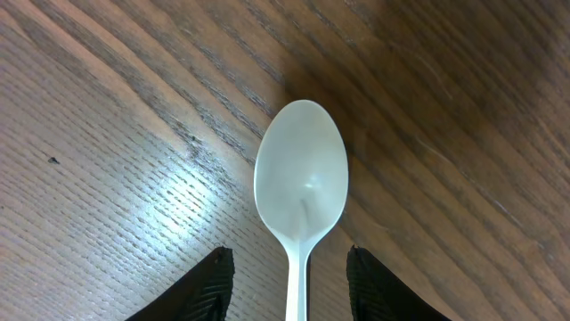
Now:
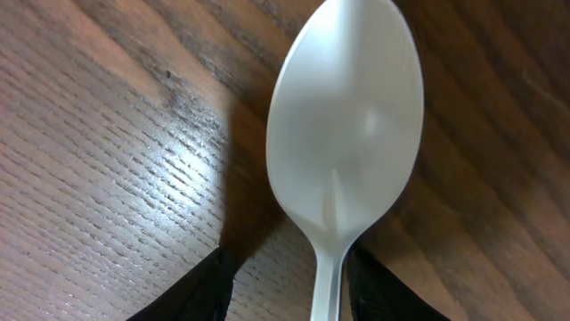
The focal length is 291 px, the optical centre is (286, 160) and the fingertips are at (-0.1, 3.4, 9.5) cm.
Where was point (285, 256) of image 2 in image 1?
[268, 259]
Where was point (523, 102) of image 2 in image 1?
[418, 154]
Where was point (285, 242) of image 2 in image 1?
[268, 248]
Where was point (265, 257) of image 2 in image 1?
[254, 260]
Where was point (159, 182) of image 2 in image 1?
[183, 207]
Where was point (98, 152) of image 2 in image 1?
[144, 187]
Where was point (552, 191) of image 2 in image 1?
[448, 213]
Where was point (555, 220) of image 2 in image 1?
[453, 233]
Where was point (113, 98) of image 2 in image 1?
[157, 152]
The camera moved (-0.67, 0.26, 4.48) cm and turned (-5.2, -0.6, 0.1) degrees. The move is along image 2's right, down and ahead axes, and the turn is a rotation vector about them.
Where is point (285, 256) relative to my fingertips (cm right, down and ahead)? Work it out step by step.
In image 1: (268, 259)
Lens distortion: small
With the camera's turn undone = (268, 259) rotated by (5.2, 0.6, -0.1) degrees = (272, 230)
Disparity in y = 230 − 256 = -26 px
Pixels from centre = 230 − 160 = 70 px
Depth = (focal length × move down − pixels from centre × move ahead) ÷ disparity = (291 × 0.26 − 70 × 4.48) ÷ (-26) = (75.66 − 313.6) ÷ (-26) = -237.94 ÷ (-26) = 9.2 cm
Right of the camera = (x − centre x) × depth ÷ focal length = (285 − 286) × 9.2 ÷ 291 = 0.0 cm
Down from the camera = (y − centre y) × depth ÷ focal length = (256 − 160) × 9.2 ÷ 291 = 3.0 cm
From the fingertips = (right, down, depth) − fingertips = (0.0, 3.0, 9.2) − (-0.1, 3.4, 9.5) = (0.1, -0.4, -0.3) cm
If I closed now, would that point be between the fingertips? yes
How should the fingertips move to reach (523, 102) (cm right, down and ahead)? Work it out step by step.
In image 1: (418, 154)
Lens distortion: small
With the camera's turn undone = (418, 154) rotated by (5.2, 0.6, -0.1) degrees = (422, 127)
Disparity in x = 422 − 523 = -101 px
Pixels from centre = 422 − 286 = 136 px
Depth = (focal length × move right − pixels from centre × move ahead) ÷ disparity = (291 × (-0.67) − 136 × 4.48) ÷ (-101) = (-194.97 − 609.28) ÷ (-101) = -804.25 ÷ (-101) = 8.0 cm
Right of the camera = (x − centre x) × depth ÷ focal length = (523 − 286) × 8.0 ÷ 291 = 6.5 cm
Down from the camera = (y − centre y) × depth ÷ focal length = (102 − 160) × 8.0 ÷ 291 = -1.6 cm
From the fingertips = (right, down, depth) − fingertips = (6.5, -1.6, 8.0) − (-0.1, 3.4, 9.5) = (6.6, -5.0, -1.5) cm
If I closed now, would that point be between the fingertips? no
